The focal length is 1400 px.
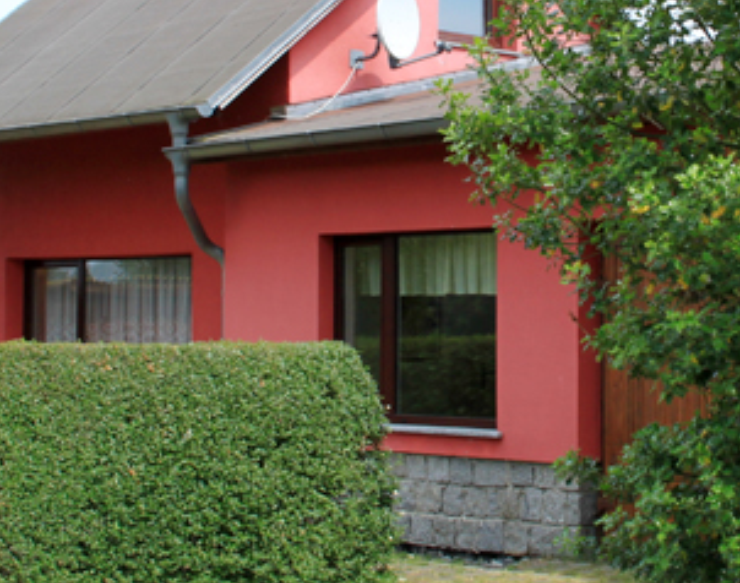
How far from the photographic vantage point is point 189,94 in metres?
11.3

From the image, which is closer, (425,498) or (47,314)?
(425,498)

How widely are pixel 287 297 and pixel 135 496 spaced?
4.05 meters

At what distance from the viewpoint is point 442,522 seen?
34.5 feet

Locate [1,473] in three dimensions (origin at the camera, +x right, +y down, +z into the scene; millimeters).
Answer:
(-1894, 941, 7100)

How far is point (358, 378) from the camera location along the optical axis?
353 inches

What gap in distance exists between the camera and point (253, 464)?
8.12 meters

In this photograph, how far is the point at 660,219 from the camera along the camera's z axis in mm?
5630

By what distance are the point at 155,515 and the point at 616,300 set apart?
9.59 ft

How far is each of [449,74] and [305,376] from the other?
5.27 meters

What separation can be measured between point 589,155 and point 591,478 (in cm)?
149

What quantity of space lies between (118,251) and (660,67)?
7839 millimetres

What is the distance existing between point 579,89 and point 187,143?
18.3ft

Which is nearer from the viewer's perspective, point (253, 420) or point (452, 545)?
point (253, 420)

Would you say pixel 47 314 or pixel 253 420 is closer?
pixel 253 420

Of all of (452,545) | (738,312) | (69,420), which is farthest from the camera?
(452,545)

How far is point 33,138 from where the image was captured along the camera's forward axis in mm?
12734

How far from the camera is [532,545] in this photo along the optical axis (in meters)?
10.1

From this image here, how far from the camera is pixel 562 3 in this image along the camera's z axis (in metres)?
6.50

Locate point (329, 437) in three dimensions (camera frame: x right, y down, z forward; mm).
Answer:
(-251, 891, 8624)

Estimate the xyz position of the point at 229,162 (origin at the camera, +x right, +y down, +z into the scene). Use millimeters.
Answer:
(-1205, -1101, 11886)

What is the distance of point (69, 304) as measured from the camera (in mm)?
13891

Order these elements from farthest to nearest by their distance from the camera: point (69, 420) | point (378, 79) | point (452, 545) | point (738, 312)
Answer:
point (378, 79) → point (452, 545) → point (69, 420) → point (738, 312)
